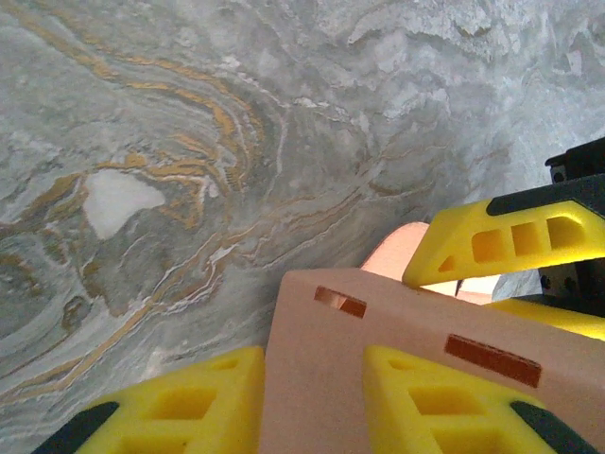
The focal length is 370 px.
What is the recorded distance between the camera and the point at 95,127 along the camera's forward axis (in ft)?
0.332

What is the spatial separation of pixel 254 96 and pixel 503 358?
10.9 cm

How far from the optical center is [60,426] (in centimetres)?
10.5

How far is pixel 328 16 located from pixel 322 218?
0.262ft

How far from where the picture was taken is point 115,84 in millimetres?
103

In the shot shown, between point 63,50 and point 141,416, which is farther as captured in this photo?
point 63,50

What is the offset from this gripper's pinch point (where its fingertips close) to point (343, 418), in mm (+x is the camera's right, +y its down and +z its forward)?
(9, 21, 16)

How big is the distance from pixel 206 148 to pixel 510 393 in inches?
4.13

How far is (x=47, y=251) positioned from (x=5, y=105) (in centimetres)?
3.7

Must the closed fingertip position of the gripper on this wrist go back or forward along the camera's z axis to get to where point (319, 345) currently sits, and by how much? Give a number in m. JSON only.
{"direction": "forward", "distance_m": 0.025}

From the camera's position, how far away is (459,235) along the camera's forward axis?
0.128 m

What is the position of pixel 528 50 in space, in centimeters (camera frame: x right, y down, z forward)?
(15.2, -12.1, 25.1)

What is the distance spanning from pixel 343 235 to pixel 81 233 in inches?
3.95

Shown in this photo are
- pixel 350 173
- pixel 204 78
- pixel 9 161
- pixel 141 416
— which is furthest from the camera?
pixel 350 173

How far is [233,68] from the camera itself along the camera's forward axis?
0.123 m

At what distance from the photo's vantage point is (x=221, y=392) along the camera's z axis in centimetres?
6.7

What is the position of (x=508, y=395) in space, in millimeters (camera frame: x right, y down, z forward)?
(35, 29, 64)

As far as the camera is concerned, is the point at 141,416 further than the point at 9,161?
No

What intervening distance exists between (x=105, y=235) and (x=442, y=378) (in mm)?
95

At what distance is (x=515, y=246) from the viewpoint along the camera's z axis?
12.6 centimetres

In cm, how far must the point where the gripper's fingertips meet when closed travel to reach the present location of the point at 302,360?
3.0

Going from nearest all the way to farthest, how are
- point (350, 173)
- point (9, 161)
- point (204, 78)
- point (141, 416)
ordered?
point (141, 416)
point (9, 161)
point (204, 78)
point (350, 173)

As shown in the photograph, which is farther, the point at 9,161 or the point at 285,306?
the point at 285,306

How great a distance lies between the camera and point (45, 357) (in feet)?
0.330

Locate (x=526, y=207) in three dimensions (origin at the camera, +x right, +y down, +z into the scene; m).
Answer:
(0.072, -0.007, 0.121)

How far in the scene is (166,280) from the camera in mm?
119

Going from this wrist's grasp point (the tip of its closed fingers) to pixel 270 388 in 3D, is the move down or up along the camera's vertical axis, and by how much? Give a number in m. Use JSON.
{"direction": "down", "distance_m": 0.022}
